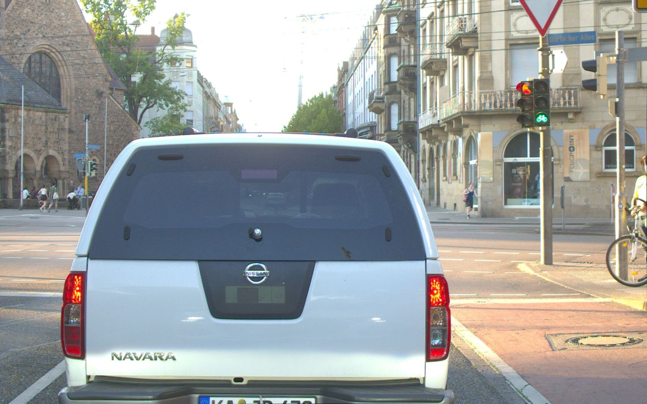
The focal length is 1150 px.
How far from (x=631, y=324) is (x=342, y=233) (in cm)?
681

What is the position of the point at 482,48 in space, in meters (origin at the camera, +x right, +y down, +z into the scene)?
(7.54, -6.98, 54.25)

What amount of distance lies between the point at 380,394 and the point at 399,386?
90 millimetres

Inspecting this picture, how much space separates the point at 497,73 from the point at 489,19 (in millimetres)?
2701

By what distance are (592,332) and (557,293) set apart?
3906mm

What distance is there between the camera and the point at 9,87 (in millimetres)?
75962

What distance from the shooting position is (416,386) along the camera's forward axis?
5.06m

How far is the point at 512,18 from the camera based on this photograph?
5097cm

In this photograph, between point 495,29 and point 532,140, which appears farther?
point 532,140

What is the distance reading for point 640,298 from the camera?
1387 cm

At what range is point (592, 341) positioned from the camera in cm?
1070

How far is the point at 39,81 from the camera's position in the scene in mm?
79429

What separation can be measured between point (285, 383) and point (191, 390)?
0.42 m

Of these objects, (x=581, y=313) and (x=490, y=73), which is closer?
(x=581, y=313)

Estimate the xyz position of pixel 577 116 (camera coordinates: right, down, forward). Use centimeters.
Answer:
(1105, -348, 4981)

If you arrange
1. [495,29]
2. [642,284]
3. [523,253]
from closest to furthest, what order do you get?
[642,284] < [523,253] < [495,29]

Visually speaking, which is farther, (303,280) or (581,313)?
(581,313)

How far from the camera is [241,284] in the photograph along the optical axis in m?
5.04

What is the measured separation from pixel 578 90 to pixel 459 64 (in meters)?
13.5

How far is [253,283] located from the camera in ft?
15.8

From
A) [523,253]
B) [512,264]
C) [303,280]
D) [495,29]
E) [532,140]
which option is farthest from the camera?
[532,140]

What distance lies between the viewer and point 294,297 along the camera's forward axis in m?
5.01

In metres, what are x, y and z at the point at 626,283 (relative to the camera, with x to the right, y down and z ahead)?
(4.22, 1.18, 15.95)
